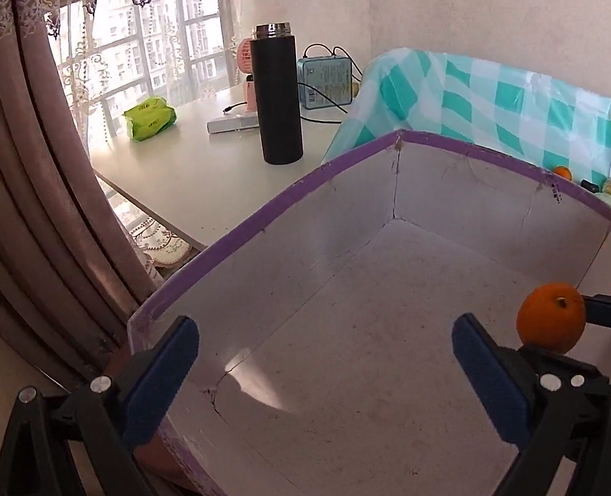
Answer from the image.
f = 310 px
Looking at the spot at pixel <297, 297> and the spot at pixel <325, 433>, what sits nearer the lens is the spot at pixel <325, 433>.
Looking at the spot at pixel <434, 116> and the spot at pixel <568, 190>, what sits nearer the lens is the spot at pixel <568, 190>.
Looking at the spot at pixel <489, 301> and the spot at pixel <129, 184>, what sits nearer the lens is the spot at pixel <489, 301>.
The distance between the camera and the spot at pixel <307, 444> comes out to 20 cm.
